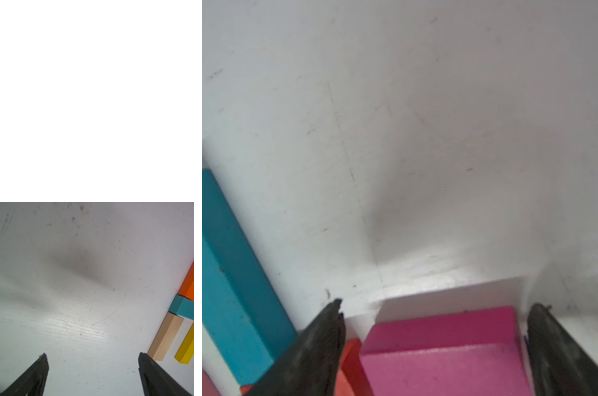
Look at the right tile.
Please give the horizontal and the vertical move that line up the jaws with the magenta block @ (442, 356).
Right 0.5 centimeters, then down 0.9 centimeters
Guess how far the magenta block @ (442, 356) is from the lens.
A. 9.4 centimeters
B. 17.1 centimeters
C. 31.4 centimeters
A
